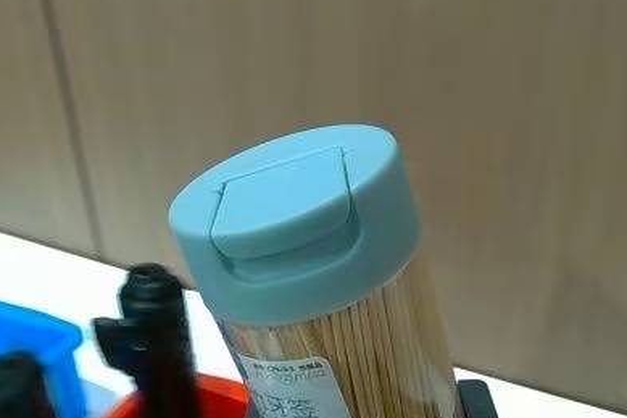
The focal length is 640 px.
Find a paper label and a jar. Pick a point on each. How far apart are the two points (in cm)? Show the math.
Paper label: at (295, 394), depth ≈ 11.7 cm
Jar: at (298, 233), depth ≈ 10.3 cm
Gap in the image plane ≈ 3.0 cm
Depth gap = 11.7 - 10.3 = 1.4 cm
Straight-line distance = √(gap in the image plane² + depth gap²) = √(3.0² + 1.4²) = 3.3 cm
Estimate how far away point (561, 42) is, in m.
0.393
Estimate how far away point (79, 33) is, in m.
0.562
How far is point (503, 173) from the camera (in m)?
0.446
